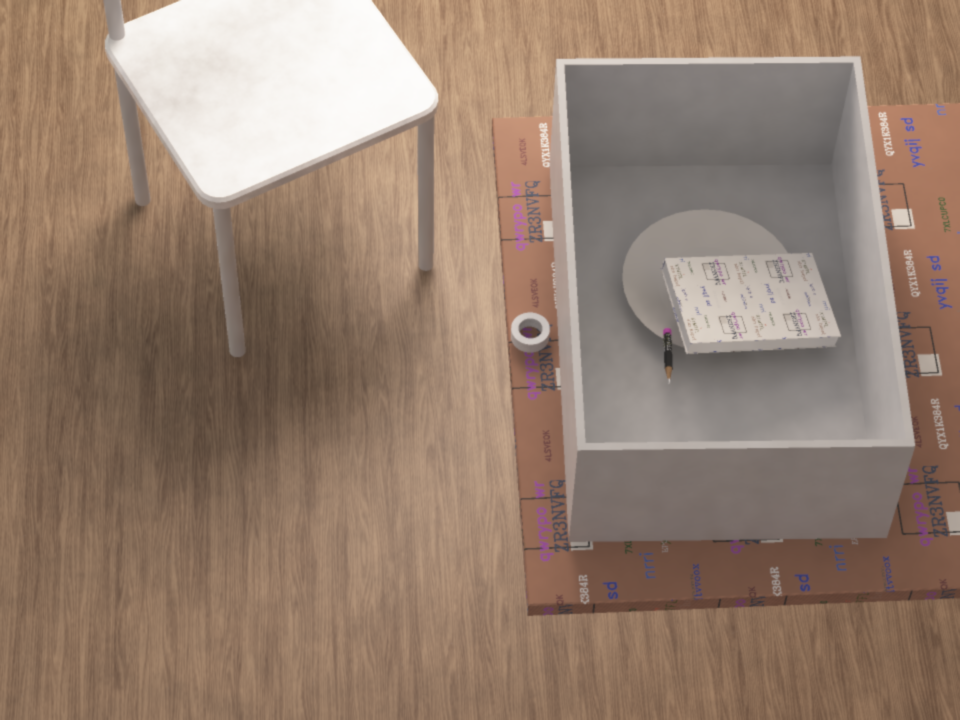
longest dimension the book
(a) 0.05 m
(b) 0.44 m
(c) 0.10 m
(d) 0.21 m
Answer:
(d) 0.21 m
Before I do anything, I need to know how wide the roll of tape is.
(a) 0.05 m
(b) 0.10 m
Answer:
(a) 0.05 m
